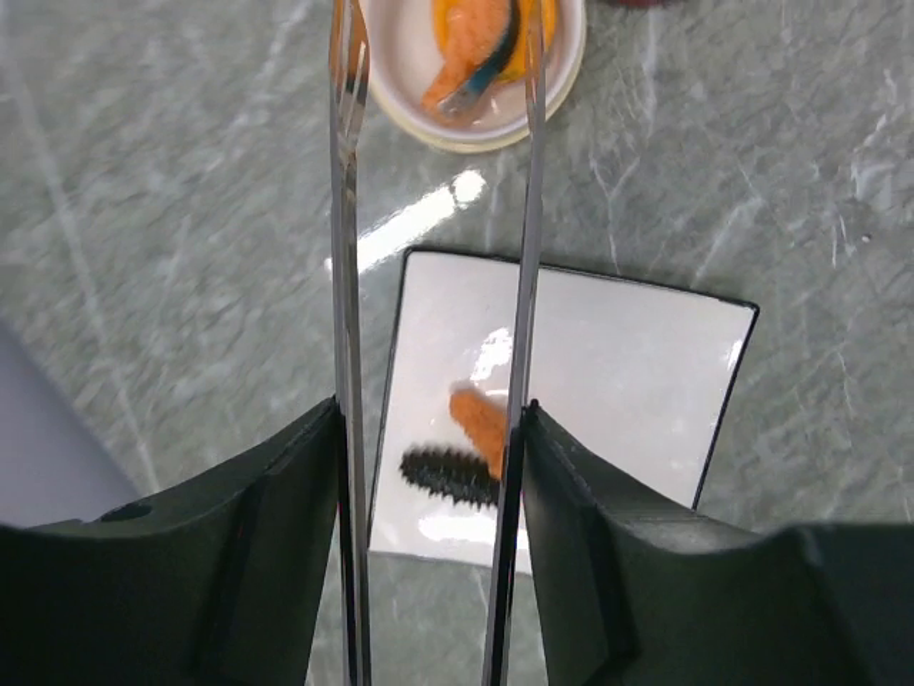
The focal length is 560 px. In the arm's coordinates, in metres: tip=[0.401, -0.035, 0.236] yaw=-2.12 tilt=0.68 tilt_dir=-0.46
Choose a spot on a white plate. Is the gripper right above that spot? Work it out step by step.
White plate: at (636, 360)
Spot straight below the gripper: (473, 308)
Error right in the picture ≈ 0.102 m
Error up in the picture ≈ -0.031 m
Picture right, in the arm's axes = (cos(yaw), sin(yaw)) = (cos(-2.12), sin(-2.12)) = (-0.522, -0.853)
Picture up, in the arm's axes = (-sin(yaw), cos(yaw)) = (0.853, -0.522)
Move = error right × picture right + error up × picture up = 0.102 × (-0.522, -0.853) + (-0.031) × (0.853, -0.522) = (-0.080, -0.071) m
Goal = tip + move = (0.401, -0.035) + (-0.080, -0.071) = (0.321, -0.106) m
Distance to move = √((-0.080)² + (-0.071)²) = 0.107 m
Lined up (within 0.02 m)? 0.107 ≥ 0.02, so no
